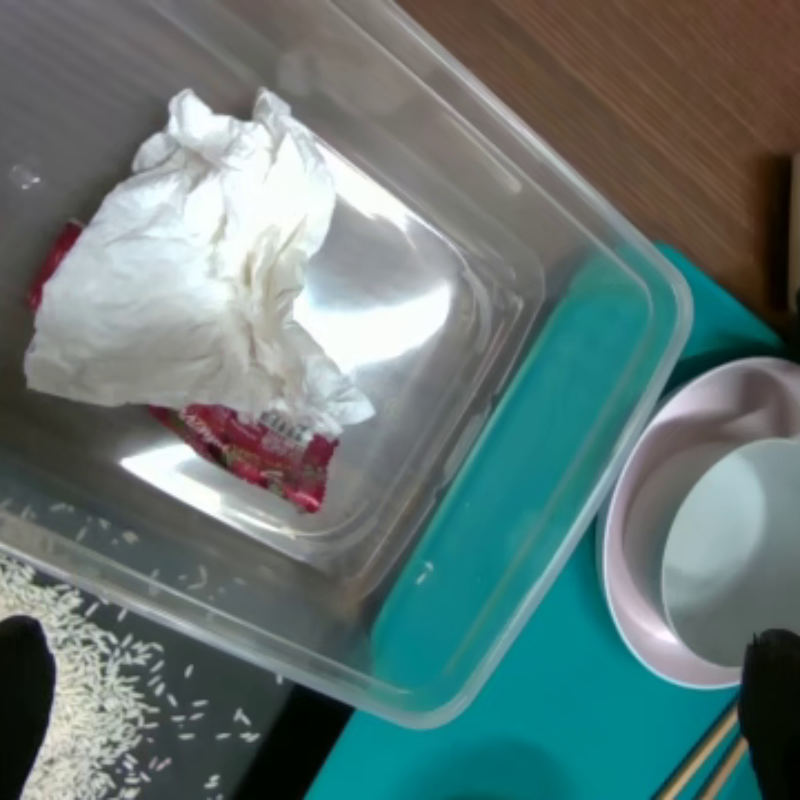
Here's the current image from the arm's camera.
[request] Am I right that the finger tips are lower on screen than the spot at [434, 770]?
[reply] no
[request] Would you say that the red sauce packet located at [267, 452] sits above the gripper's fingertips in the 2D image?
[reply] yes
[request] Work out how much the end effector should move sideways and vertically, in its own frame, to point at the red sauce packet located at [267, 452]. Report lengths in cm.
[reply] left: 5.1, then down: 6.8
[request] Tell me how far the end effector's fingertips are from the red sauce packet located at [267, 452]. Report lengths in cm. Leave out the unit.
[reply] 19.2
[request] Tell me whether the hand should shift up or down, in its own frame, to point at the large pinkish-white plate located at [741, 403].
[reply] down
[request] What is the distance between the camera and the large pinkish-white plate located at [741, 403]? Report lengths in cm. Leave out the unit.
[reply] 39.6
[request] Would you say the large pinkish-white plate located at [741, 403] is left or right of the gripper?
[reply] right
